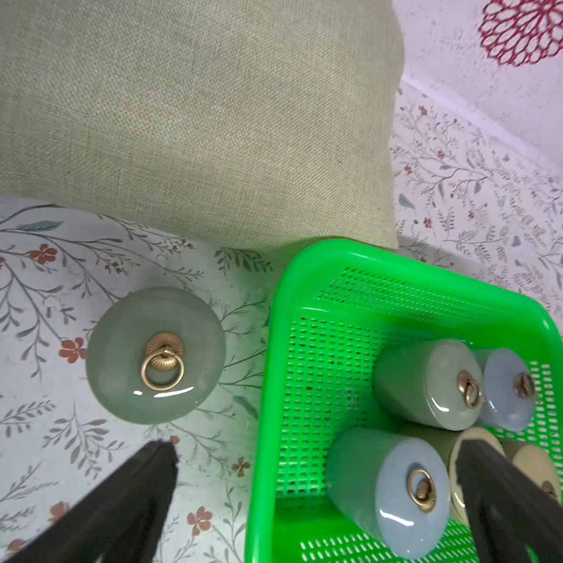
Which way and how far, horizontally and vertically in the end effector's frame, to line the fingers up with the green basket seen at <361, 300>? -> 3.4 centimeters to the right, 7.9 centimeters down
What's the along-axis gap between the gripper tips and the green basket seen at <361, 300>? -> 22.2 centimeters
